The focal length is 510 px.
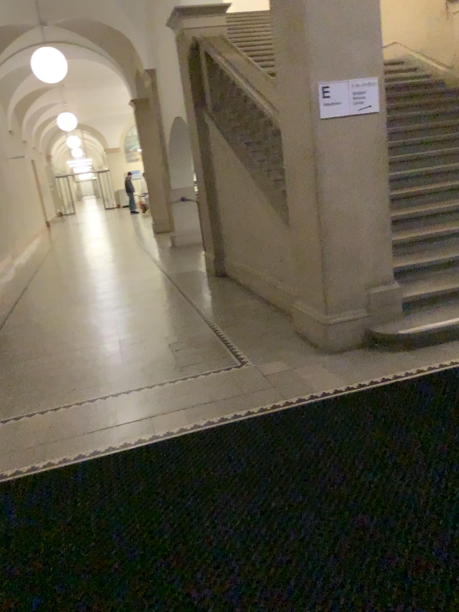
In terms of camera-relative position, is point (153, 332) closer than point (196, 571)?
No

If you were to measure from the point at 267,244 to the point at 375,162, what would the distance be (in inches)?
64.8

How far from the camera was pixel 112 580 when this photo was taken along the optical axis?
72.2 inches

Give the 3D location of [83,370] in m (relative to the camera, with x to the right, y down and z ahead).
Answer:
(-1.14, 0.56, 3.99)

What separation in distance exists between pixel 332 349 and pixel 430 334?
27.6 inches

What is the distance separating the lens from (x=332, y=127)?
331 cm

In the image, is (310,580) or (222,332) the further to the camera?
(222,332)

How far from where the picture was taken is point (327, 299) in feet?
11.8

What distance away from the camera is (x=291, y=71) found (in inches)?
129

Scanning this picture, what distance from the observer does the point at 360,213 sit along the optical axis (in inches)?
137

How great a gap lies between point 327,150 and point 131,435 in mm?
2177

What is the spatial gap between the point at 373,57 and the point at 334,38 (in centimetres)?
29

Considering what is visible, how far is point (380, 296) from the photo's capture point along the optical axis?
3682 millimetres

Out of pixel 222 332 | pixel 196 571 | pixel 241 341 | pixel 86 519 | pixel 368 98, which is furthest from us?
pixel 222 332

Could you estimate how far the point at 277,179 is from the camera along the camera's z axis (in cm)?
457

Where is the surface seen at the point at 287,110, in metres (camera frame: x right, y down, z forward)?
(0.39, -1.26, 3.38)

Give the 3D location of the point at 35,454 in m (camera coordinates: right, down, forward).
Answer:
(-1.06, 0.86, 2.80)

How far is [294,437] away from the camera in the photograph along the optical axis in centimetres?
263

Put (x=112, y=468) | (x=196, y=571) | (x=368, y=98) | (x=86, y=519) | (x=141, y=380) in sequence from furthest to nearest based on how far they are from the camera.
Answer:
(x=141, y=380)
(x=368, y=98)
(x=112, y=468)
(x=86, y=519)
(x=196, y=571)

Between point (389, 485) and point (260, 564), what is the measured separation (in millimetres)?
672

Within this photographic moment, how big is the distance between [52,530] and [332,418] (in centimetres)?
149

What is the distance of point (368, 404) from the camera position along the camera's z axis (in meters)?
2.87

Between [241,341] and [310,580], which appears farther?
[241,341]
